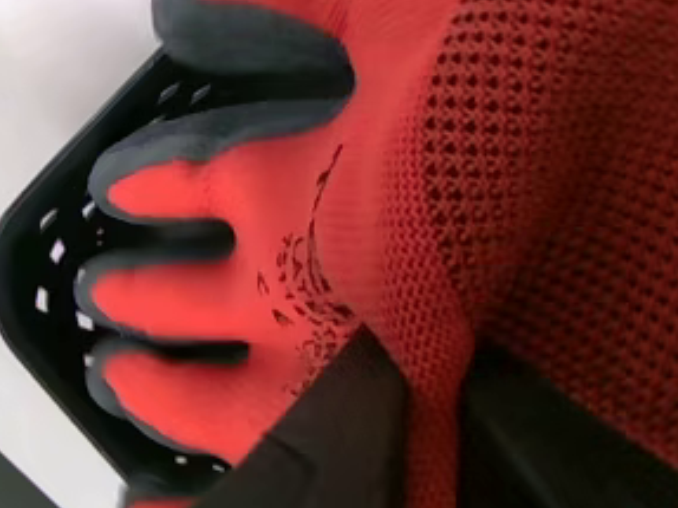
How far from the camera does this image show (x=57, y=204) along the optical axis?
0.227 m

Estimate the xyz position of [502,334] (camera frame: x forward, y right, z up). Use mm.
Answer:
(104, 18, -9)

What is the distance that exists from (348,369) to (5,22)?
0.223 m

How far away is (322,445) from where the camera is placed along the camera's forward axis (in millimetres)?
73

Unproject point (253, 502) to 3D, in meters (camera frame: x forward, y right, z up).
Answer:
(0.064, -0.006, -0.017)

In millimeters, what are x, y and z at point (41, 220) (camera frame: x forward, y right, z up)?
(228, -74, 8)

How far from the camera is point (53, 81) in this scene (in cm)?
27.3

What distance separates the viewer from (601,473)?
2.71 inches

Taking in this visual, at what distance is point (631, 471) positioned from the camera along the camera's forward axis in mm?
69

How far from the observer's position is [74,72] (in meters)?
0.271

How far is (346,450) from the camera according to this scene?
0.237ft

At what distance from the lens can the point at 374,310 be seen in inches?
3.70

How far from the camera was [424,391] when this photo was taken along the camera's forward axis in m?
0.092
